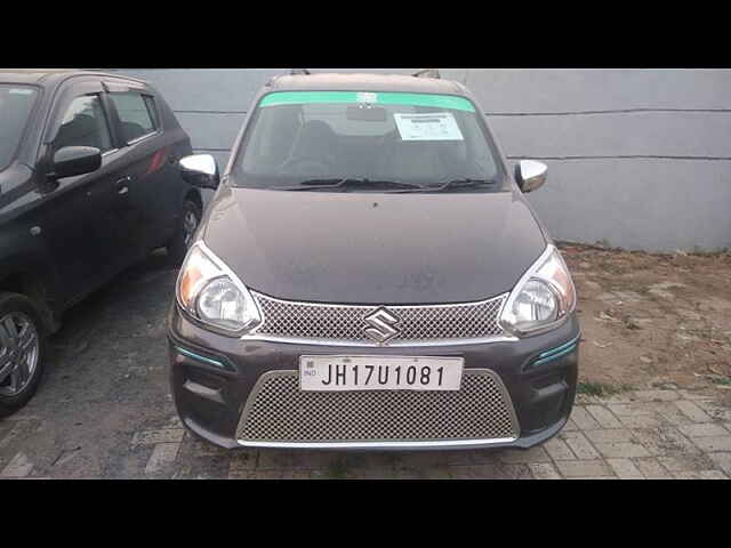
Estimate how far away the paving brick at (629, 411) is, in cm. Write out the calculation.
Opposite edges: (602, 410), (656, 412)
Real size ~ 30.4 cm
Apparent size = sqrt((656 - 602)**2 + (412 - 410)**2) = 54 px
Focal length ~ 570 px
Depth = focal length * real size / apparent size = 570 * 30.4 / 54 = 320.9 cm
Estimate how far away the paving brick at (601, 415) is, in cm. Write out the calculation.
Opposite edges: (587, 412), (619, 421)
Real size ~ 18.6 cm
Apparent size = sqrt((619 - 587)**2 + (421 - 412)**2) = 33 px
Depth = focal length * real size / apparent size = 570 * 18.6 / 33 = 321.3 cm
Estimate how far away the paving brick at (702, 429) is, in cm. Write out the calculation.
Opposite edges: (680, 431), (730, 429)
Real size ~ 27.4 cm
Apparent size = sqrt((730 - 680)**2 + (431 - 429)**2) = 50 px
Depth = focal length * real size / apparent size = 570 * 27.4 / 50 = 312.4 cm
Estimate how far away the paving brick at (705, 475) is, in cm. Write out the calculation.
Opposite edges: (673, 478), (730, 478)
Real size ~ 27.4 cm
Apparent size = 730 - 673 = 57 px
Depth = focal length * real size / apparent size = 570 * 27.4 / 57 = 274.0 cm
